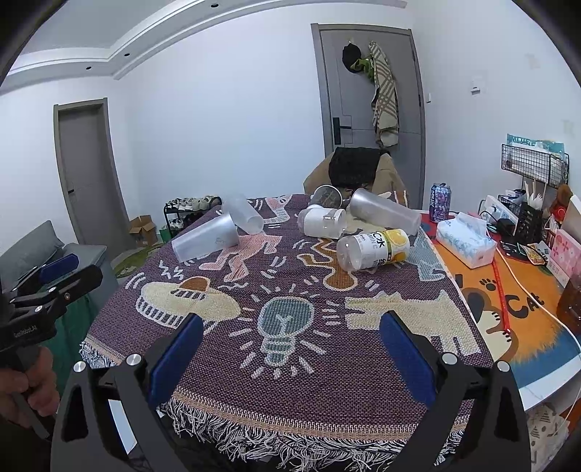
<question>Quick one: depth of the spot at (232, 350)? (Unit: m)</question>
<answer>0.268 m from the camera.</answer>
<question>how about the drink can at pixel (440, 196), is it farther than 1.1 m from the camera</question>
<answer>no</answer>
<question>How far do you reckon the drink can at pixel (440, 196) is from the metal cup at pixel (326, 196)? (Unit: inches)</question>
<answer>I get 13.2 in.</answer>
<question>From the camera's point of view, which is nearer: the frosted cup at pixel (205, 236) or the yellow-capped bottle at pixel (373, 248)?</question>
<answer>The nearer one is the yellow-capped bottle.</answer>
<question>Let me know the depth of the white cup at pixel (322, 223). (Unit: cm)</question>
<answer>I'd estimate 49.5 cm.</answer>
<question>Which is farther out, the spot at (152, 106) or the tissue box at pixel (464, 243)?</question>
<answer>The spot at (152, 106) is farther.</answer>
